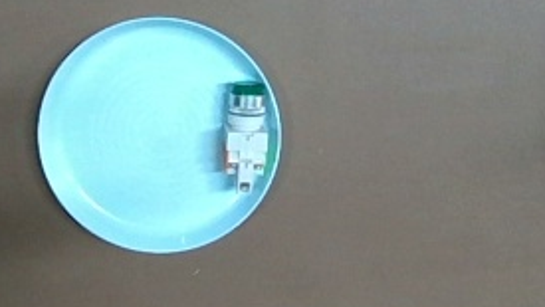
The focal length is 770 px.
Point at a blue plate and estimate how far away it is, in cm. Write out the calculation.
Location: (135, 100)
Edge pixels: (38, 135), (280, 135)
Span in the image = 280 - 38 = 242 px
Real span ≈ 18.4 cm
Distance = focal length · real span / span in the image = 770 · 18.4 / 242 = 58.5 cm
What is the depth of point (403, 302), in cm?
62.8
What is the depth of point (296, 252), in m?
0.619
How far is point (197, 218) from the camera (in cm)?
60.8
